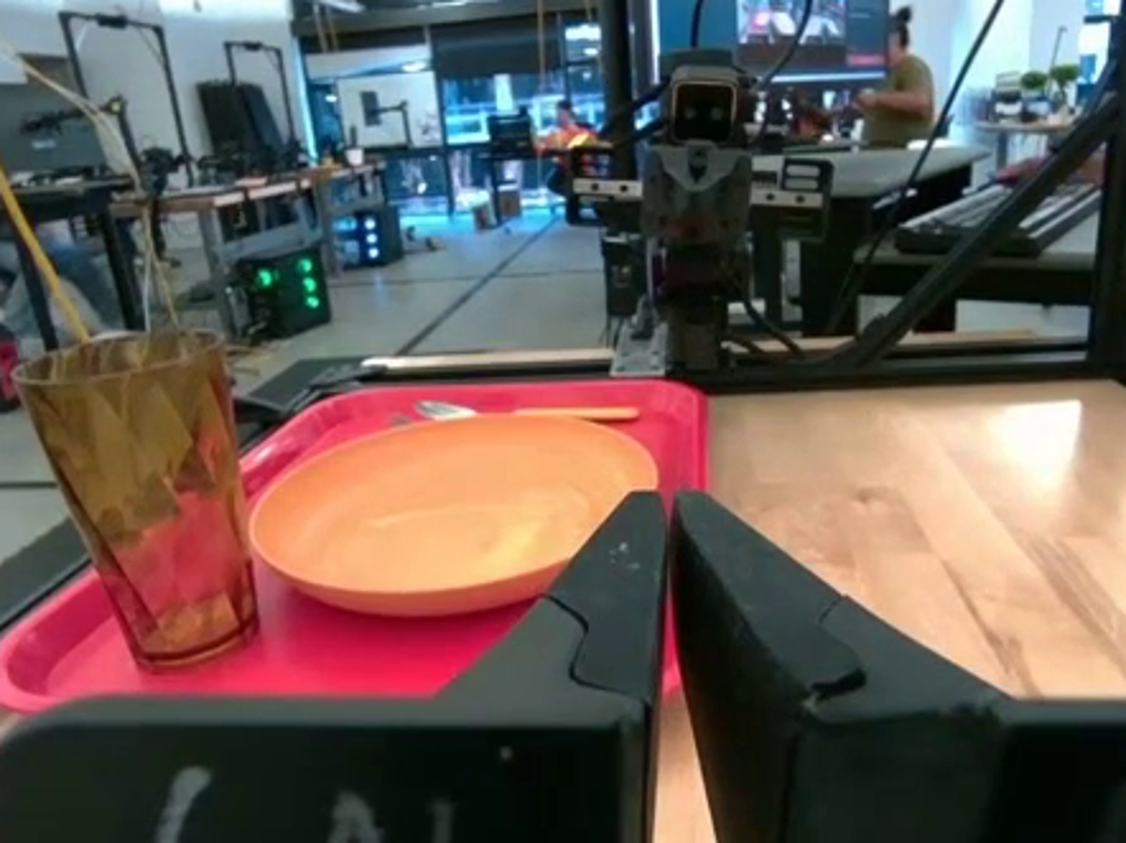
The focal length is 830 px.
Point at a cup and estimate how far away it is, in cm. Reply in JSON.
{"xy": [126, 398], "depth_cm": 35.7}
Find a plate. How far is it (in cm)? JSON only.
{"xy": [426, 520], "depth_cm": 53.4}
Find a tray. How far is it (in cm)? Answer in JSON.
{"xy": [324, 653], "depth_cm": 41.0}
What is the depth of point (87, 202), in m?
4.24
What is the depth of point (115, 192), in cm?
435.5
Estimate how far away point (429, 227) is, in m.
6.04
